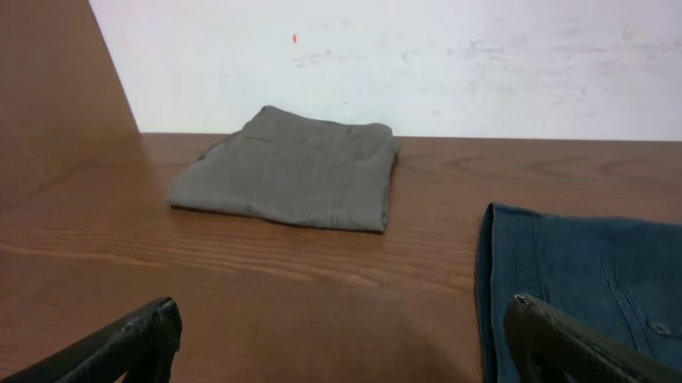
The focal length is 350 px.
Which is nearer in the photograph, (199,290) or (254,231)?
(199,290)

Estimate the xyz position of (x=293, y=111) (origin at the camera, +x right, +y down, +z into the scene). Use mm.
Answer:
(-89, -145, 616)

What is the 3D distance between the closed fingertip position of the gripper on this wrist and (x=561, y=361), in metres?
0.052

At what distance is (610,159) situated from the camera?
0.499 meters

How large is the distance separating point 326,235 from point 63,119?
0.485m

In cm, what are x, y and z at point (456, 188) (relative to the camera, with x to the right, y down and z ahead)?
(14.9, -0.5, 45.6)

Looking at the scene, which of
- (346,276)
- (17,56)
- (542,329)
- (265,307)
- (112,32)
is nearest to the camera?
(542,329)

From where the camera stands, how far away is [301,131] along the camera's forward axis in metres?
0.550

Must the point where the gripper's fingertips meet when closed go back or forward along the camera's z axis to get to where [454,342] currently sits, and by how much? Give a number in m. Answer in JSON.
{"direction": "forward", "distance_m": 0.173}

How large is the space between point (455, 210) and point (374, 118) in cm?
24.9

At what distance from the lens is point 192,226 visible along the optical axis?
41.7 cm

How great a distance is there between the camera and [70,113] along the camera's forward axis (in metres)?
0.556

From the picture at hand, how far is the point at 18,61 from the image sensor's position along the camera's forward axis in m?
0.483

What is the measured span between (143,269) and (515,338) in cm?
36.9

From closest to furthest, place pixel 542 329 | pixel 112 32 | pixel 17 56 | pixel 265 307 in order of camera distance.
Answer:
pixel 542 329 < pixel 265 307 < pixel 17 56 < pixel 112 32

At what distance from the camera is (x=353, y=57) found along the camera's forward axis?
55.2cm

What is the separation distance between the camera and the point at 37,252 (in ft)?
1.278

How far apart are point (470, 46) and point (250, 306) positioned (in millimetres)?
470

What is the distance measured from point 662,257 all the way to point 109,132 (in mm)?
803

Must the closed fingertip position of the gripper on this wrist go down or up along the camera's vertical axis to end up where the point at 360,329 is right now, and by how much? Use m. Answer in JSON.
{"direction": "down", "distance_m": 0.078}

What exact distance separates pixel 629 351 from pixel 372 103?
0.549 metres

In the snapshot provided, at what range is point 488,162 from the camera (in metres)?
0.511

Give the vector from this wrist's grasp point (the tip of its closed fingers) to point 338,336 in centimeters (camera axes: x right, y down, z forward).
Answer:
(-0.3, 8.3, 18.3)

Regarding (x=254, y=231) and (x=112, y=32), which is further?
(x=112, y=32)

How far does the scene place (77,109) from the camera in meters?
0.565

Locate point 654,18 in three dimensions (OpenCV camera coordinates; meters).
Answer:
(0.417, -0.233, 0.460)

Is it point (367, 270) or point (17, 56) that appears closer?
point (367, 270)
